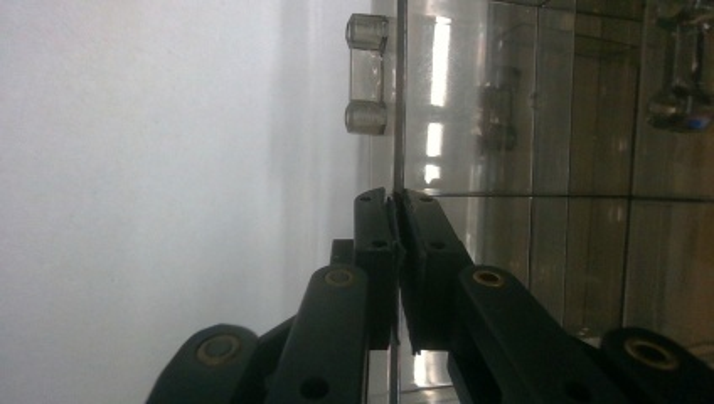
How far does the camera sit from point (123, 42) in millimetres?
130

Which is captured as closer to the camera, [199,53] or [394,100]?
[394,100]

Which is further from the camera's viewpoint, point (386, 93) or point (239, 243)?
point (239, 243)

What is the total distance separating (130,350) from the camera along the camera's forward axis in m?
0.136

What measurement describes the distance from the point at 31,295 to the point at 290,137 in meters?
0.107

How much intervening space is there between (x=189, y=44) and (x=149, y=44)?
0.014 meters

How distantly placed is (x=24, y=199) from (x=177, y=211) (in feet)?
0.157

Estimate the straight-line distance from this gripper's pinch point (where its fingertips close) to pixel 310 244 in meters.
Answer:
0.051

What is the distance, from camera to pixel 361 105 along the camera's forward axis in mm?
90

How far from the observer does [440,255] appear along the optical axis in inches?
2.90

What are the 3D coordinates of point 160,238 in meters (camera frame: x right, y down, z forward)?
(-0.074, 0.014, 0.137)

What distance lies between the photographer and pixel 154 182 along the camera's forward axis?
135 millimetres

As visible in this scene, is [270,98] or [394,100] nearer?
[394,100]

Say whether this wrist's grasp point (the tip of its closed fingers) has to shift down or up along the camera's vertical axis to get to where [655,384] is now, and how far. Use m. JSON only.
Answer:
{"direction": "down", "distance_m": 0.019}

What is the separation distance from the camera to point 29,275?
0.126 m

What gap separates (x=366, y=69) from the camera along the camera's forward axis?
0.092 metres

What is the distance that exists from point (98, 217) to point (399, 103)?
11.5 cm

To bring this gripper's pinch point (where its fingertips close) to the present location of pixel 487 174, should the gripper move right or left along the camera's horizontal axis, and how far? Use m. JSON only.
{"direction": "right", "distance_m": 0.051}

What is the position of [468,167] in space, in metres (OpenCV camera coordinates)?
(0.051, -0.016, 0.167)

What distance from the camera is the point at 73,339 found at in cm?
13.0

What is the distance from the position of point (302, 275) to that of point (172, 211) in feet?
0.185

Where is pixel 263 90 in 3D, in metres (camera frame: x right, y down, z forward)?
(-0.037, -0.044, 0.145)

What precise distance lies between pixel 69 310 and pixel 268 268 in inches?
2.77

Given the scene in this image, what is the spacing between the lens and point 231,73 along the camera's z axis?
14.1cm

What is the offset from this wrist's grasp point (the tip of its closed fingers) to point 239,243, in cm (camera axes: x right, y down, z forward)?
(-5.5, 1.0, 3.3)
